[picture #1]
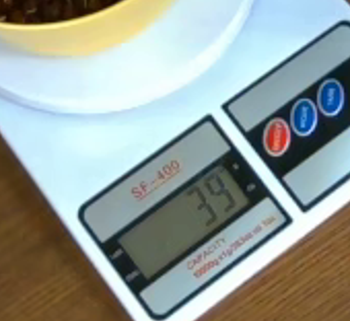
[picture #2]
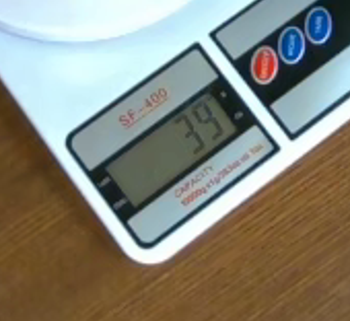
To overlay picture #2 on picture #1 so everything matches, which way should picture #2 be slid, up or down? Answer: down
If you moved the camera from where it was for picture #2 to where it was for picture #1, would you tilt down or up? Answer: up
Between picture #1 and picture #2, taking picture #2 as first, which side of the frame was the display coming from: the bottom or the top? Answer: the top
